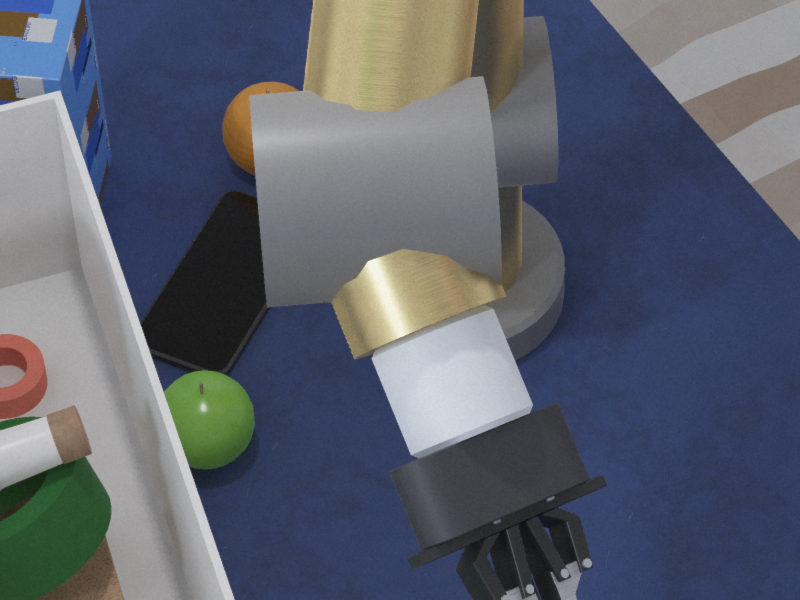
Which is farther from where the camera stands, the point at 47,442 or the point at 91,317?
the point at 91,317

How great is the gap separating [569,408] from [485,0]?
331 millimetres

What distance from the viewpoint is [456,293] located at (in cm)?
150.4

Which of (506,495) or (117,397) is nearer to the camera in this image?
(506,495)

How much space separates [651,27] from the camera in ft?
10.628

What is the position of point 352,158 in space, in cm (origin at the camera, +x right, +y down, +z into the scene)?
(-2.2, -6.5, 149.4)

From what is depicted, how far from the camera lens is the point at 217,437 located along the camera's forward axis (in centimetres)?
199.1

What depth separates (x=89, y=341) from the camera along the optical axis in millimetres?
2092

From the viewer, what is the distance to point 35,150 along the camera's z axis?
6.659ft

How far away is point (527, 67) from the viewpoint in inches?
75.65

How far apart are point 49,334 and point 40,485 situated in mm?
188

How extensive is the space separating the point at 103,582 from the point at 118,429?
157 mm

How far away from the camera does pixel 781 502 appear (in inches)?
78.90

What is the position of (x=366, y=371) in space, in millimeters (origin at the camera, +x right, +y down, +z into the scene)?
(-22, 46, 2075)

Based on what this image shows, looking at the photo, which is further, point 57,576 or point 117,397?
point 117,397

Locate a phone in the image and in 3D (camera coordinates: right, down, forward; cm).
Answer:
(212, 292), at (-12.2, -0.5, 210.8)

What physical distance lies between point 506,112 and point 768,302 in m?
0.278

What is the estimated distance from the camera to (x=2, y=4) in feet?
6.707
